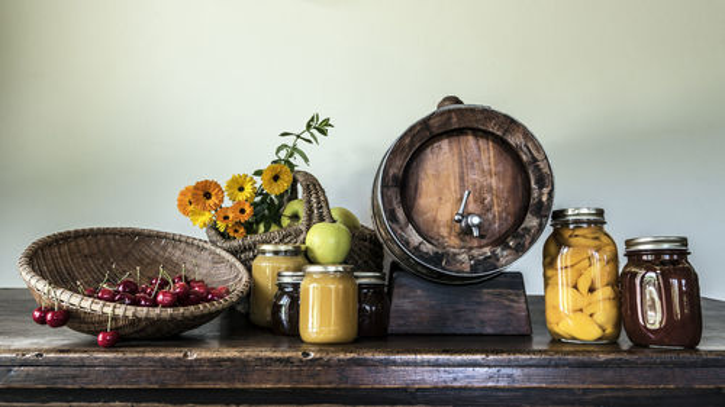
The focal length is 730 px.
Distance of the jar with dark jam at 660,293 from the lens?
0.905m
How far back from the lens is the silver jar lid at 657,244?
0.920m
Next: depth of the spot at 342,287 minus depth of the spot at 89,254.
-0.242m
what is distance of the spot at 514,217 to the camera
1.029m
